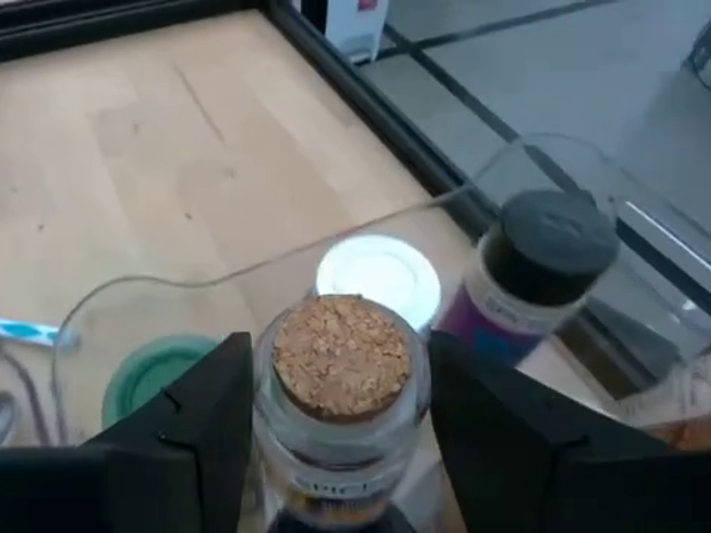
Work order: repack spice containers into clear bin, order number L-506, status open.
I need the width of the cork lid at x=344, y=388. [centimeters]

To fit around the cork lid at x=344, y=388, the fingers should spread 2.8 cm.

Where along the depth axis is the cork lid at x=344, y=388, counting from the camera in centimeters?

The distance from the camera to the cork lid at x=344, y=388 comes out to 9.5 cm.

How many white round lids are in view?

There is one white round lid in view.

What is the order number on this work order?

The order number is L-506.

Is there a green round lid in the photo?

Yes, there is a green round lid.

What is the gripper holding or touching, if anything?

A glass jar with a cork stopper

